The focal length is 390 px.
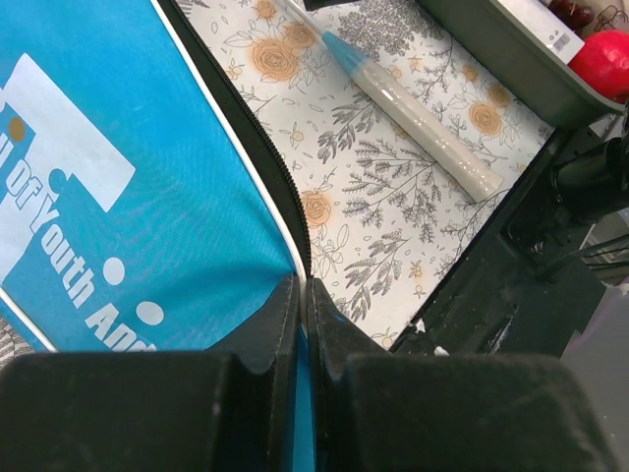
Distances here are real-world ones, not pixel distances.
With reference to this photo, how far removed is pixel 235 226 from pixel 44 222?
98 mm

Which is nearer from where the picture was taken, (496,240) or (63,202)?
(63,202)

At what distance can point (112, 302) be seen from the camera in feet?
0.54

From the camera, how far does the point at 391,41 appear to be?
38.5cm

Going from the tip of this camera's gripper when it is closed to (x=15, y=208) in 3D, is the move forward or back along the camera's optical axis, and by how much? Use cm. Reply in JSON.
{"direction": "forward", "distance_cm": 2.9}

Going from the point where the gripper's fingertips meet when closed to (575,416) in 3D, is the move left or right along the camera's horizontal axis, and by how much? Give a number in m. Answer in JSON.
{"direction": "right", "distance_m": 0.023}

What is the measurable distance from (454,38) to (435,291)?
284 millimetres

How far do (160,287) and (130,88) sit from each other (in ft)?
0.27

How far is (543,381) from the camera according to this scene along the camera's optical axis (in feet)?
0.10

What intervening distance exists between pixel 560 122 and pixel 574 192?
94 millimetres

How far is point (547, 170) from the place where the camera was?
39.0 centimetres

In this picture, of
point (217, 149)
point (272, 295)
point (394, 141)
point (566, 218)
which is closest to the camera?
point (272, 295)

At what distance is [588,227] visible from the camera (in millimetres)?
380

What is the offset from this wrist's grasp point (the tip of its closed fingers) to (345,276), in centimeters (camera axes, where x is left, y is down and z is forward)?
(-3.1, 1.0, 14.3)

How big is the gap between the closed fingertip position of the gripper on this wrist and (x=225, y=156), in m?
0.06

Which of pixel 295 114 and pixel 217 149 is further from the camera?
pixel 295 114

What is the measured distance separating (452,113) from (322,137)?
0.15 meters

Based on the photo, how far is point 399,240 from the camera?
316 mm

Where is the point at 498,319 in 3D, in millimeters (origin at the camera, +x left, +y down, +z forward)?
(-162, 67, 323)

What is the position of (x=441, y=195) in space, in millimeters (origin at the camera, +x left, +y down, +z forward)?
(-121, -40, 344)

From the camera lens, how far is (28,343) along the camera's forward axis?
0.705ft

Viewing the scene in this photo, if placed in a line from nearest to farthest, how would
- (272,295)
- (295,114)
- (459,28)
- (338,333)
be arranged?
(338,333) → (272,295) → (295,114) → (459,28)

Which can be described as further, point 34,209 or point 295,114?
point 295,114

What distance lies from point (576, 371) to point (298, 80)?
34.0 cm

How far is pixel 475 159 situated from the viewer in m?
0.35

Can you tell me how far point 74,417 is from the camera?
0.100 ft

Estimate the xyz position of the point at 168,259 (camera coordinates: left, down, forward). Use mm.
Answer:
(55, 8, 153)
